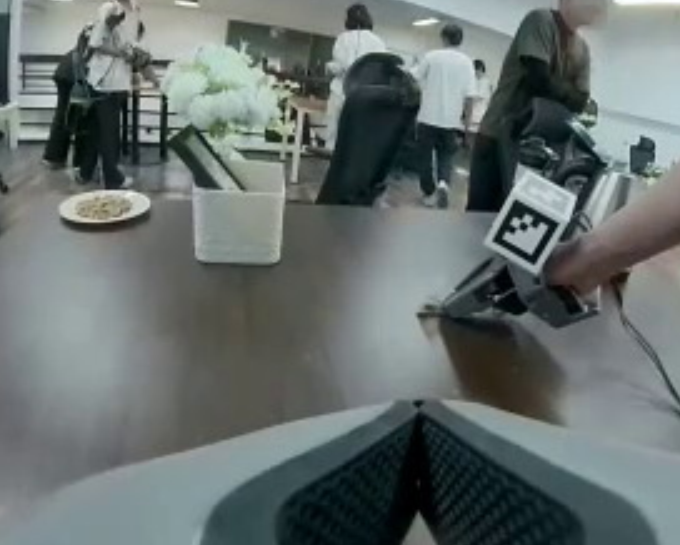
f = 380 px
Query: Depth to pixel column 606, row 331, please.
Result: 44.7 centimetres.
Query: is pixel column 208, row 3 behind pixel column 503, row 436 depth-wise
Answer yes or no.
Result: Yes.
Query: What is the distance between the camera and pixel column 146, row 198?
Result: 67.9 centimetres.
Query: For this image, determine the depth of pixel column 286, row 406.
Result: 32.6 centimetres.
Query: What's the z-distance of pixel column 666, row 8 from the camera?
Result: 314.1 centimetres.
Query: So is pixel column 166, row 191 further from the camera than 100 centimetres, would you say? Answer yes or no.
Result: Yes.
Query: I'm wondering how far pixel column 666, row 8 is from pixel column 286, row 406.
Result: 637.6 centimetres.
